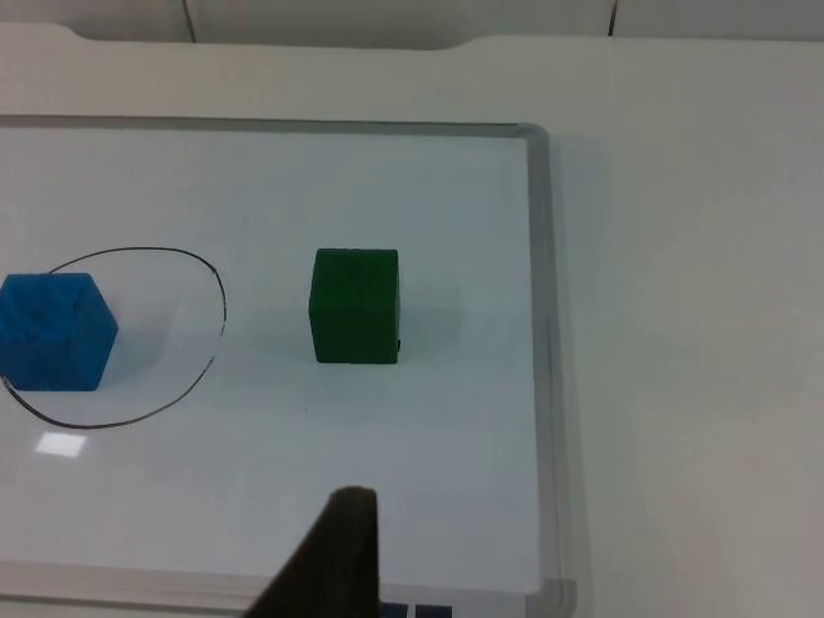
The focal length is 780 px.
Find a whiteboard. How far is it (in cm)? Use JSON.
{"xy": [213, 486], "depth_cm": 42.2}
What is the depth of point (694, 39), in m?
0.694
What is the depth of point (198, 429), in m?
0.445
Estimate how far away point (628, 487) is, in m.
0.413
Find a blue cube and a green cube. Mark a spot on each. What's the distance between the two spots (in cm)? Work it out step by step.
Blue cube: at (58, 327), depth ≈ 42.8 cm
Green cube: at (355, 290), depth ≈ 43.6 cm
Difference across the image ≈ 16.1 cm
Depth difference = 43.6 - 42.8 = 0.8 cm
Total distance = √(difference across the image² + depth difference²) = √(16.1² + 0.8²) = 16.1 cm
